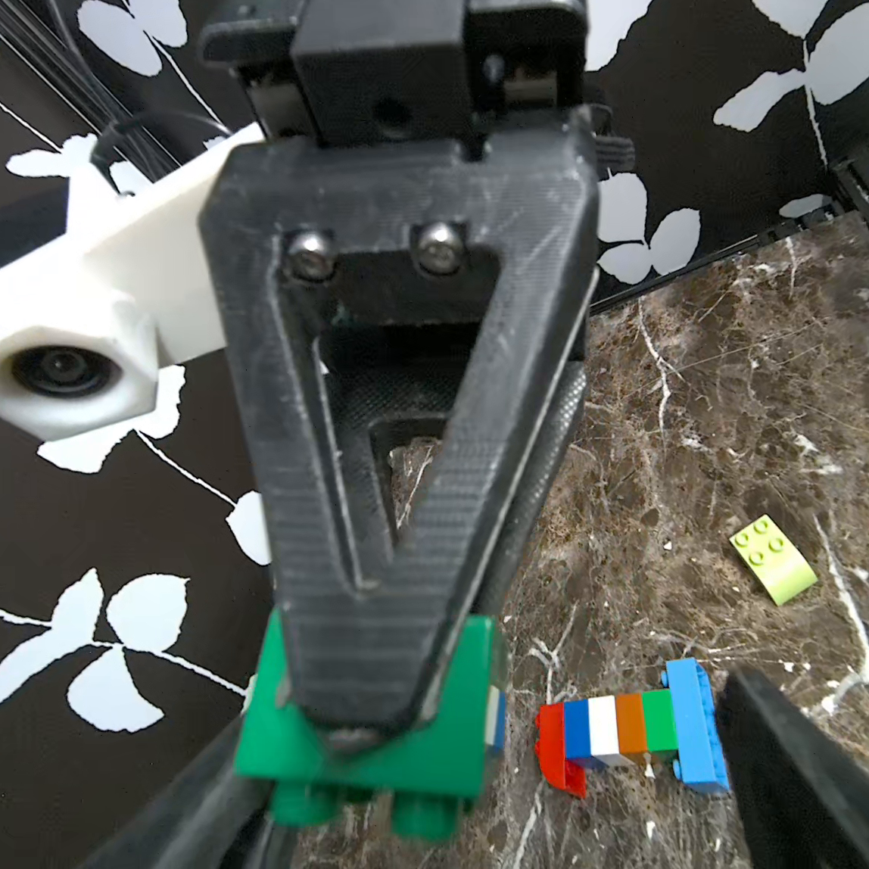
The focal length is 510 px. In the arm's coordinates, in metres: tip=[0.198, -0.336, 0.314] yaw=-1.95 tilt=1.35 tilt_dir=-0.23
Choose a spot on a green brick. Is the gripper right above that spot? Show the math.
Green brick: at (661, 741)
Going straight down, the gripper lands at: (511, 689)
Offset right in the picture ≈ -0.060 m, ignoring height (the point only appears right of the landing spot because of the viewpoint)
Offset up in the picture ≈ 0.064 m, ignoring height (the point only appears below the landing spot because of the viewpoint)
Picture right, in the arm's axes = (cos(yaw), sin(yaw)) = (cos(-1.95), sin(-1.95)) = (-0.370, -0.929)
Picture up, in the arm's axes = (-sin(yaw), cos(yaw)) = (0.929, -0.370)
Move = offset right * picture right + offset up * picture up = -0.060 * (-0.370, -0.929) + 0.064 * (0.929, -0.370) = (0.082, 0.032) m
Goal = tip + move = (0.198, -0.336) + (0.082, 0.032) = (0.280, -0.304) m
Length of the move = sqrt(0.082^2 + 0.032^2) = 0.088 m
Lined up (within 0.02 m)? 0.088 >= 0.02, so no
